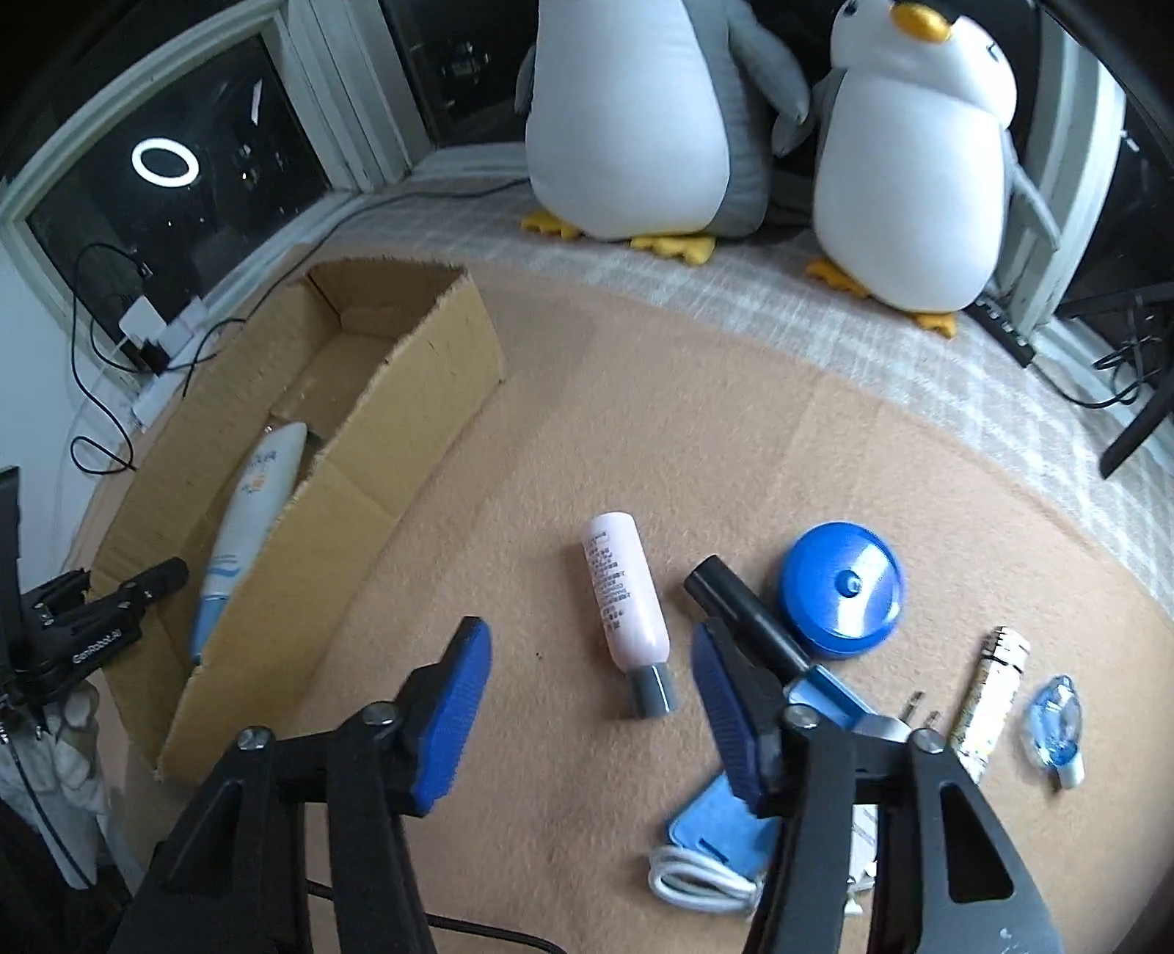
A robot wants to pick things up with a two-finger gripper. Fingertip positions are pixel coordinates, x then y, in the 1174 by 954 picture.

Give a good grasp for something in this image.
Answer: [[578, 663], [700, 628]]

